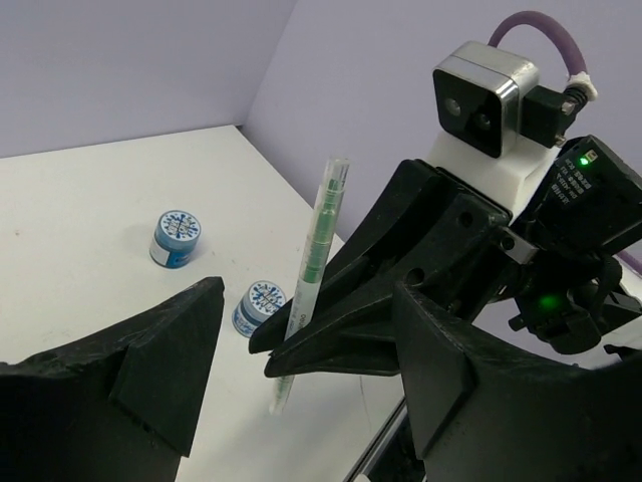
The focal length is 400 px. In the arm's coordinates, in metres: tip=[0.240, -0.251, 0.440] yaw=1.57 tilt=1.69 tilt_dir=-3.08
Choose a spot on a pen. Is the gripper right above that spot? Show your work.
Pen: pixel (318, 241)
Spot straight below the gripper: (254, 354)
Gap right in the image ≈ -0.001 m
Gap up in the image ≈ 0.014 m
Image right, in the arm's axes = (cos(yaw), sin(yaw)) = (cos(1.57), sin(1.57)) = (0.001, 1.000)
Image up, in the arm's axes = (-sin(yaw), cos(yaw)) = (-1.000, 0.001)
Move = gap right * image right + gap up * image up = -0.001 * (0.001, 1.000) + 0.014 * (-1.000, 0.001) = (-0.014, -0.001) m
Target = tip + move = (0.240, -0.251) + (-0.014, -0.001) = (0.226, -0.252) m
Distance to move = sqrt((-0.014)^2 + (-0.001)^2) = 0.014 m
Lined up (within 0.02 m)? 0.014 < 0.02, so yes
